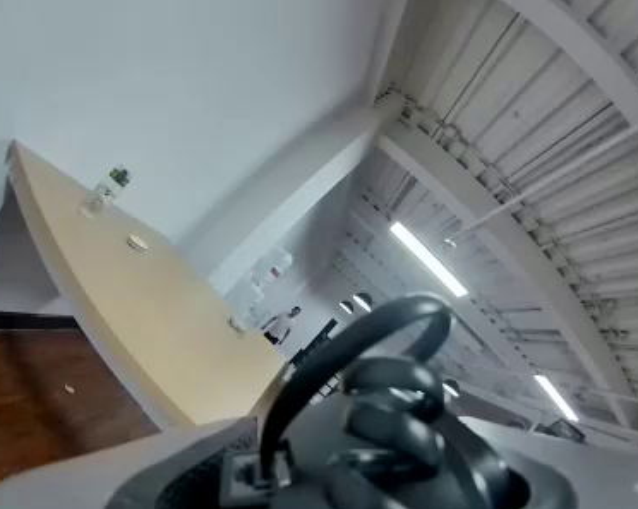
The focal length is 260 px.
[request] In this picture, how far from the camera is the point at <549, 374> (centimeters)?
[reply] 304.0
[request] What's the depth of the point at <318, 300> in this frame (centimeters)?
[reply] 466.4
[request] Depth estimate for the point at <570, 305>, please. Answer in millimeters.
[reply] 1822
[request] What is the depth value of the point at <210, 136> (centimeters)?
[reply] 114.9
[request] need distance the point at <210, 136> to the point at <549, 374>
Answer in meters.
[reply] 5.288
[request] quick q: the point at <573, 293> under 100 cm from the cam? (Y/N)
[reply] N
